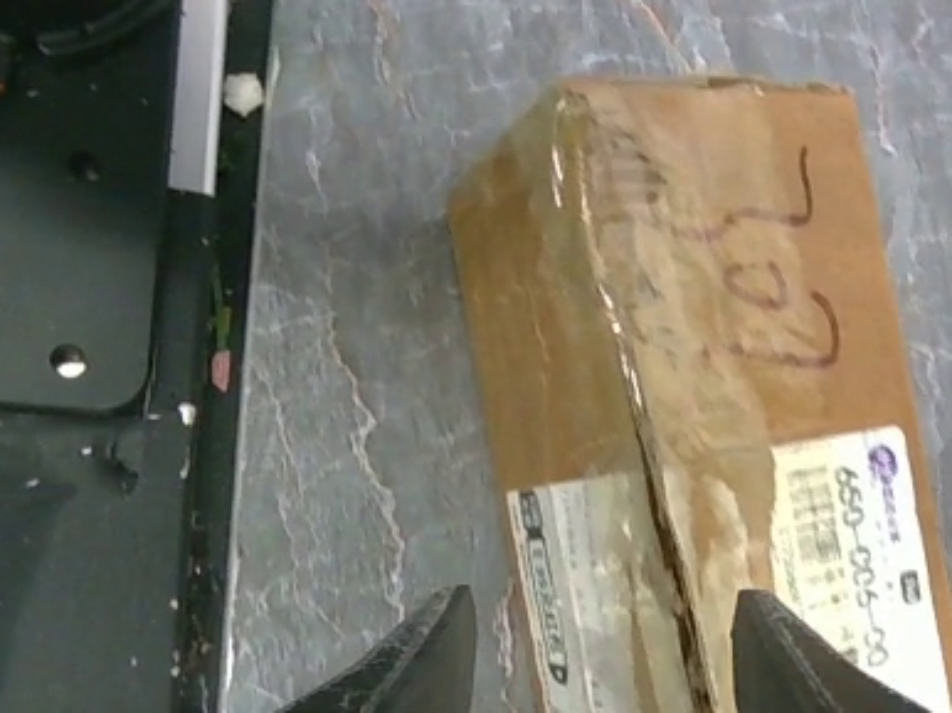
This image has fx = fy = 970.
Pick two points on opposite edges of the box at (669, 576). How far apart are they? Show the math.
Actual span ~ 10.0 cm
Edge pixels: (519, 604), (936, 528)
Apparent span = sqrt((936 - 519)**2 + (604 - 528)**2) = 424 px
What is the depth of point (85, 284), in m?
0.191
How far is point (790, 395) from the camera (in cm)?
19.3
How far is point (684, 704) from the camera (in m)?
0.178
